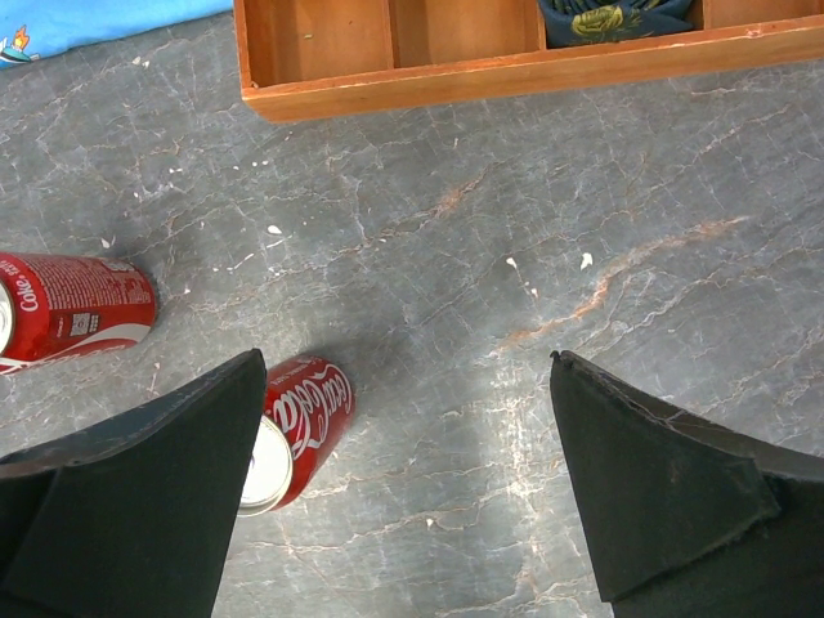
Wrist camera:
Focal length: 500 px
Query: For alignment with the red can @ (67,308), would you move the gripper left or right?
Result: left
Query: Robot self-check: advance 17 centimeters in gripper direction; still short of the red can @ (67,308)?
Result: no
